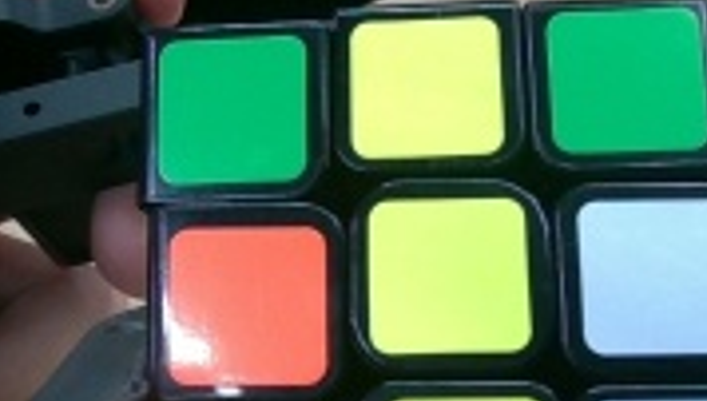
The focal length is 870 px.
Q1. Report the depth value at the cube seen at (446, 303).
(1) 0.124 m (2) 0.081 m (3) 0.190 m (4) 0.291 m
A1. 2

Q2. Guess how far the spot at pixel (538, 299) is from the lens.
(1) 0.265 m (2) 0.081 m (3) 0.146 m (4) 0.045 m
A2. 2

Q3. Guess how far the spot at pixel (562, 260) is from the lens.
(1) 0.029 m (2) 0.017 m (3) 0.049 m (4) 0.082 m
A3. 4

Q4. distance camera the spot at pixel (228, 168)
(1) 0.025 m (2) 0.038 m (3) 0.057 m (4) 0.087 m
A4. 4

Q5. Is it the case that the spot at pixel (37, 220) is closer to the camera than the spot at pixel (490, 399)?
(1) No (2) Yes
A5. 1

Q6. What's the camera's distance to the spot at pixel (423, 29)?
(1) 0.089 m (2) 0.043 m (3) 0.382 m (4) 0.184 m
A6. 1

Q7. What depth would a depth sensor at the camera report for the spot at pixel (697, 148)?
(1) 0.128 m (2) 0.084 m (3) 0.055 m
A7. 2

